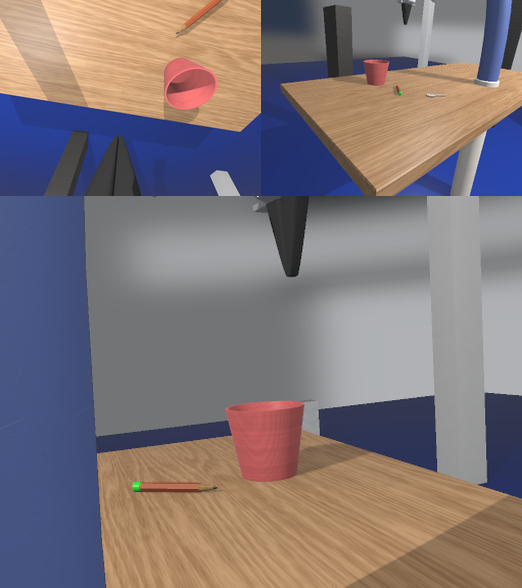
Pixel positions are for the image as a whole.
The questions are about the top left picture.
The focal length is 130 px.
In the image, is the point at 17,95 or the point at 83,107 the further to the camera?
the point at 83,107

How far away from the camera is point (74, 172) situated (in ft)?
3.48

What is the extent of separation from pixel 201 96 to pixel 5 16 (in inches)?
15.47

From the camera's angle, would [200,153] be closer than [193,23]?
No

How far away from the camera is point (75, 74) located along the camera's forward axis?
0.31 metres

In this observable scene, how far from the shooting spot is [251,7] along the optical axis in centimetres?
22.9

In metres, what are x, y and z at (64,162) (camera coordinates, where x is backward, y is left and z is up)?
(-1.097, 0.538, -0.535)

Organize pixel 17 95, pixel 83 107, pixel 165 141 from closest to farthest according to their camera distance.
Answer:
pixel 17 95 → pixel 83 107 → pixel 165 141

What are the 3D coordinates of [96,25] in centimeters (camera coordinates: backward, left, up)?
(-24.9, 6.3, 13.4)

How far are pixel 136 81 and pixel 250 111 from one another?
1.089 ft

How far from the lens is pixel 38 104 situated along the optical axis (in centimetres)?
116.9

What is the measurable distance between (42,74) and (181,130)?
1.32 metres

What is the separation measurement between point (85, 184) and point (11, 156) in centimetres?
113.7

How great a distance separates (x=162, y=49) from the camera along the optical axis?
274 mm

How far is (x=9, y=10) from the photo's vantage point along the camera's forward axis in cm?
23.6

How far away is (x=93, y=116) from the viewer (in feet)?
4.09

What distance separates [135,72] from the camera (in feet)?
1.00
